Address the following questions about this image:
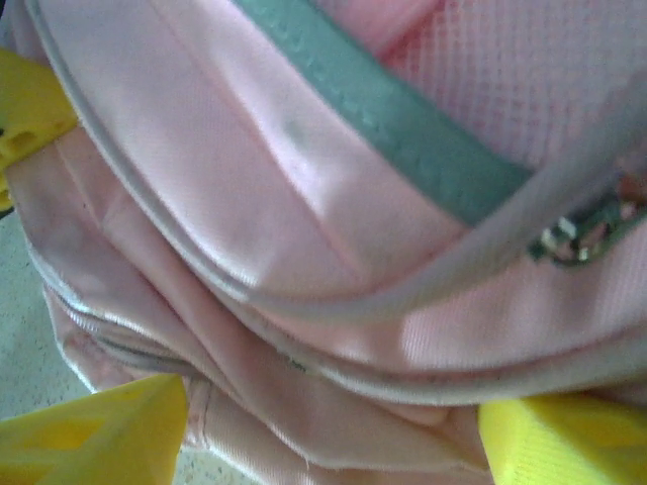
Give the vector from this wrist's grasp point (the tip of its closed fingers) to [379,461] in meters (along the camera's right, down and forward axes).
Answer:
(0.012, 0.017, 0.001)

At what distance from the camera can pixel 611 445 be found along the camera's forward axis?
60 mm

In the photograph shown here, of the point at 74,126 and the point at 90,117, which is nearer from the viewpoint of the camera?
the point at 90,117

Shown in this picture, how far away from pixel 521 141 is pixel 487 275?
2.1 centimetres

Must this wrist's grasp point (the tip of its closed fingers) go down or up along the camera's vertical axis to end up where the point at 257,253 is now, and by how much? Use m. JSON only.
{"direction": "up", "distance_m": 0.033}

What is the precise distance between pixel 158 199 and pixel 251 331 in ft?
0.129

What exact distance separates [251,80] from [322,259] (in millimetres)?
38

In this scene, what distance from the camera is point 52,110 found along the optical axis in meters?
0.141

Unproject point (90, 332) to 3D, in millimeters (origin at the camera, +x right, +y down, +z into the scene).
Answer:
(-70, 26, 118)

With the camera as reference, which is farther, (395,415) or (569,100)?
(395,415)

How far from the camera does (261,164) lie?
80 mm

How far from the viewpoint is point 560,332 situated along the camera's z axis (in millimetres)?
62

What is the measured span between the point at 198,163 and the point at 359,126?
0.037m

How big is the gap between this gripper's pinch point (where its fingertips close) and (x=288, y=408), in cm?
1.2

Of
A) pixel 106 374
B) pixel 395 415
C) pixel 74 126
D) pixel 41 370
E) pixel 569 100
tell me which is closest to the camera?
pixel 569 100

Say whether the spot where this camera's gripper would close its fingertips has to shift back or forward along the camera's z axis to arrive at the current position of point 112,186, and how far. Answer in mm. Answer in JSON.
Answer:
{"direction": "forward", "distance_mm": 27}

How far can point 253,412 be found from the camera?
0.318 feet

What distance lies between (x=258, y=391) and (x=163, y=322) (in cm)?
3.2

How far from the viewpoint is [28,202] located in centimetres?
13.1

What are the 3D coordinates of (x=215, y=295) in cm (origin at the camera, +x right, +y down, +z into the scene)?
(-2.8, 1.2, 10.0)

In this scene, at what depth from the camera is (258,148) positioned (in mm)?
80

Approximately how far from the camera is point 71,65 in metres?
0.100

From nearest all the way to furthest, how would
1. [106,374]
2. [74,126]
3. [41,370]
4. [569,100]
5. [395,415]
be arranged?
1. [569,100]
2. [395,415]
3. [106,374]
4. [74,126]
5. [41,370]

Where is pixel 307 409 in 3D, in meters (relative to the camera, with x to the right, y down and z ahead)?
(-0.004, 0.040, 0.097)

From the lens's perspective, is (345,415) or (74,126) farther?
(74,126)

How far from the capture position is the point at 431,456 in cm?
9.4

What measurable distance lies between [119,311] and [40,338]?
0.257m
